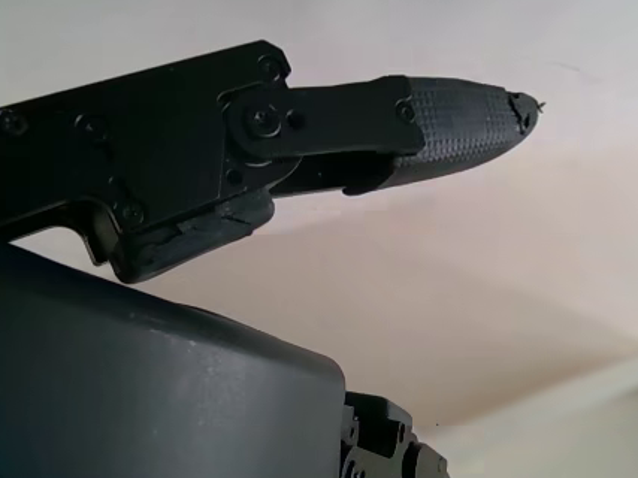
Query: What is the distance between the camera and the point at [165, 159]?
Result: 7.9cm
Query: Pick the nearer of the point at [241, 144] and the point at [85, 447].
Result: The point at [85, 447]
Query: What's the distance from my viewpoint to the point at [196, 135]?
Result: 8.1cm
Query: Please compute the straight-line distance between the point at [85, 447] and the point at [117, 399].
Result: 0.6cm
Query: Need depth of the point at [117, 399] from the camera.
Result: 6.3cm
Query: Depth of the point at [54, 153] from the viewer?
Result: 7.2cm
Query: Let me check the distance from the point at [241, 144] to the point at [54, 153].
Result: 2.5cm
